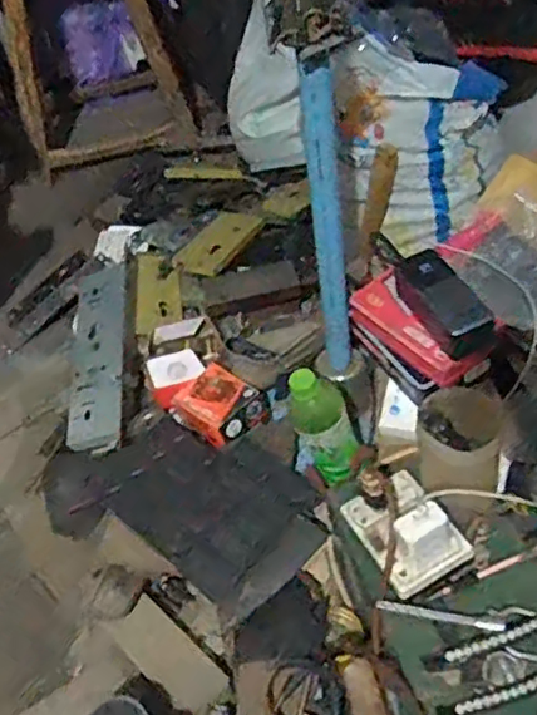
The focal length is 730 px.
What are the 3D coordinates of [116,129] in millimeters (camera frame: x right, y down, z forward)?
(-305, -459, 1434)

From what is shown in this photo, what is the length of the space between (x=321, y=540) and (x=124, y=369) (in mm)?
373

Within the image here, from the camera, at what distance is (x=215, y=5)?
132.5 cm

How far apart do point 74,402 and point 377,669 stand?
55.8 centimetres

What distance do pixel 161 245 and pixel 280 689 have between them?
26.84 inches

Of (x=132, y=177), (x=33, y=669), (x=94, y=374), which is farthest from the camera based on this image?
(x=132, y=177)

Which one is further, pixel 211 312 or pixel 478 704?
pixel 211 312

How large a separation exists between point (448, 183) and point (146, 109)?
76.8 cm

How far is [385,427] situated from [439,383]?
9.0cm

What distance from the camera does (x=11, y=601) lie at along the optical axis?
2.850 feet

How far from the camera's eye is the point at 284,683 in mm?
736

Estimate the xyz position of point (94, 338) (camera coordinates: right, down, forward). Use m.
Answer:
(-0.253, -0.031, 1.068)

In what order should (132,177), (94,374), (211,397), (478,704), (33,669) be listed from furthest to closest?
1. (132,177)
2. (94,374)
3. (211,397)
4. (33,669)
5. (478,704)

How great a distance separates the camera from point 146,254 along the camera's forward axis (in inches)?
44.44

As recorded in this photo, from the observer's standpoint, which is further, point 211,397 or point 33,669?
point 211,397

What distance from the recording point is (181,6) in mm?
1324

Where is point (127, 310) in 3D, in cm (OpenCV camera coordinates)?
(-20.7, -7.2, 107.3)

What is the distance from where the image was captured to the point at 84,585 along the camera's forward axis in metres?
0.868

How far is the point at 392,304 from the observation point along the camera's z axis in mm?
805

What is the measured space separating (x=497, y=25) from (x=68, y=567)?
2.733 ft

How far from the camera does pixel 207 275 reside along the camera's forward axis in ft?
3.680

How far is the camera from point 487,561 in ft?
2.209
